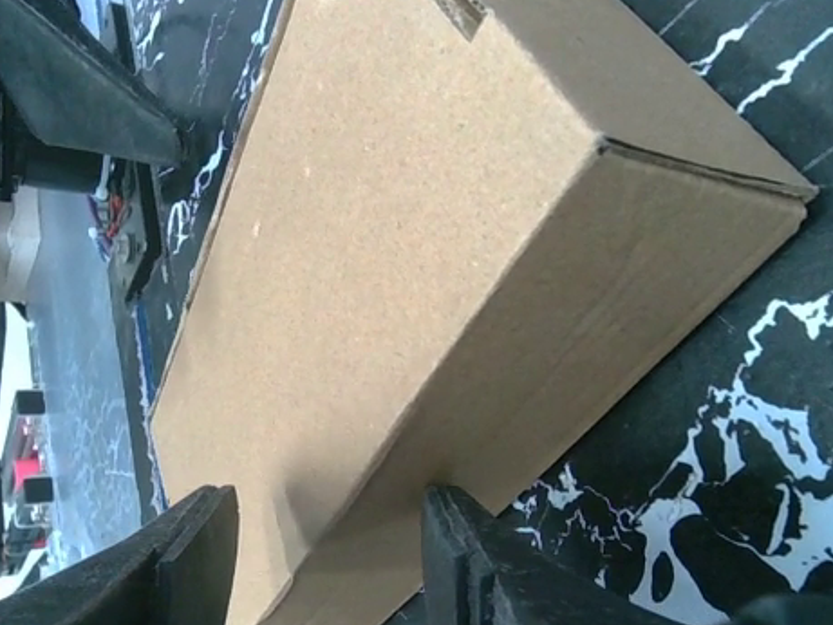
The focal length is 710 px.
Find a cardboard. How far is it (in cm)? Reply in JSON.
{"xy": [490, 201], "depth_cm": 9.9}
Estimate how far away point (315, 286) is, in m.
0.14
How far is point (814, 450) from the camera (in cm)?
11.4
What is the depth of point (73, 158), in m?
0.44
